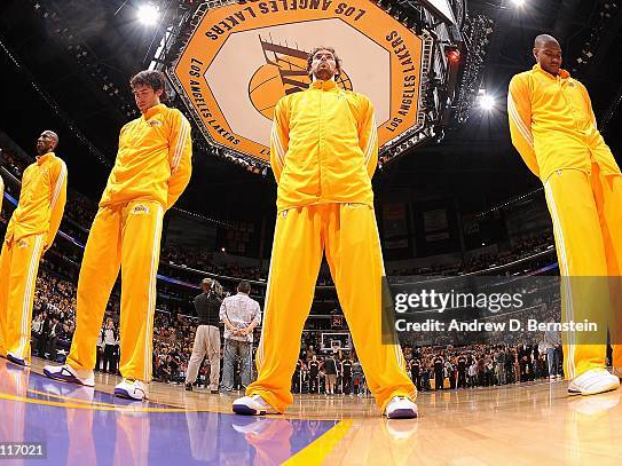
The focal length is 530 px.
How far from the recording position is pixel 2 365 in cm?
346

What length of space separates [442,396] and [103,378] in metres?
4.25

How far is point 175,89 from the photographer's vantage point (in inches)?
389

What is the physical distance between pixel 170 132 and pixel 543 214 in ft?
63.0

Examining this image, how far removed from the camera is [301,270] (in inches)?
92.8

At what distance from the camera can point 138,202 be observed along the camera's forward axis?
3.17 metres

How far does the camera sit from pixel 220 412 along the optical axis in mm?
2228

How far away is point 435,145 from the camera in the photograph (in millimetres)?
17693

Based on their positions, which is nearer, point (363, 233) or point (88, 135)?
point (363, 233)

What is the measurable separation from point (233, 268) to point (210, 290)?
14.9 metres

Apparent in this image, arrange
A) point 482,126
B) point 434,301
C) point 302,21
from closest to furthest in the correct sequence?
point 302,21, point 482,126, point 434,301

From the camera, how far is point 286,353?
2293 mm

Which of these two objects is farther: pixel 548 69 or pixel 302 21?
pixel 302 21

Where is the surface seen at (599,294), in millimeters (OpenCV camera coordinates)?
(1342, 288, 2454)

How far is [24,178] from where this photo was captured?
472 centimetres

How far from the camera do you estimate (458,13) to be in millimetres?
8553

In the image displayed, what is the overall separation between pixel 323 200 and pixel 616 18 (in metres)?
11.9

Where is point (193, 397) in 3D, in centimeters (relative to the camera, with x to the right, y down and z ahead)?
(-94, 131, 424)

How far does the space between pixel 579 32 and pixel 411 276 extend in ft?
40.8

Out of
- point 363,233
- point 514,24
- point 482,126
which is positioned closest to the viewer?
point 363,233

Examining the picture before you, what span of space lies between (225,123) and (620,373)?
9656 millimetres

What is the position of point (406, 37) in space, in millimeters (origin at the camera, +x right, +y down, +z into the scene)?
(1573, -3239, 8776)

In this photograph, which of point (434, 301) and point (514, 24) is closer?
point (514, 24)
